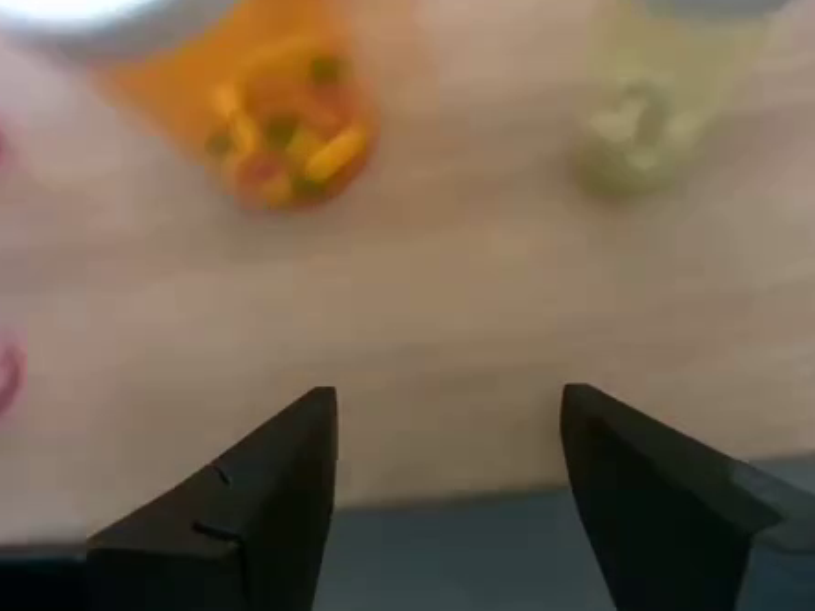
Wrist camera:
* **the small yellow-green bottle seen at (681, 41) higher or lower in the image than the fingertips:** Higher
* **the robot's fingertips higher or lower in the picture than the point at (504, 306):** Lower
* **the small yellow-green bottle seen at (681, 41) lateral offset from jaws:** Right 0.045 meters
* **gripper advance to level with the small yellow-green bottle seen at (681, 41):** 0.036 meters
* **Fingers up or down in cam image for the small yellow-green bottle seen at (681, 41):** Up
